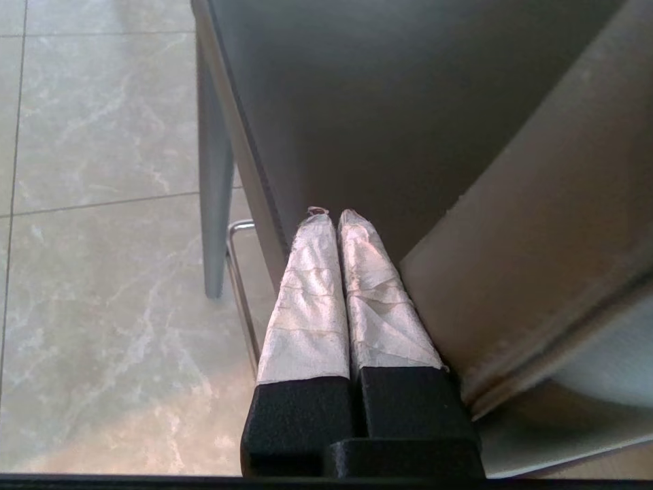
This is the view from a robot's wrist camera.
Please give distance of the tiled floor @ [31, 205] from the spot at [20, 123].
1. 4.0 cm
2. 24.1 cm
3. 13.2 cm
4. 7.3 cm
2.
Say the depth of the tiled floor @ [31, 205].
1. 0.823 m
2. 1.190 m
1.
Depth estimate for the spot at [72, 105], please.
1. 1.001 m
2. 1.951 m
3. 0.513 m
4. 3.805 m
1.
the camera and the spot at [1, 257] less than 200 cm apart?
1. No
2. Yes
2.
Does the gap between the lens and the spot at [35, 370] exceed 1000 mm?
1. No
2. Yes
1.
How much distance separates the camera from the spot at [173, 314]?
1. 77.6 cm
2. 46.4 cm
1.
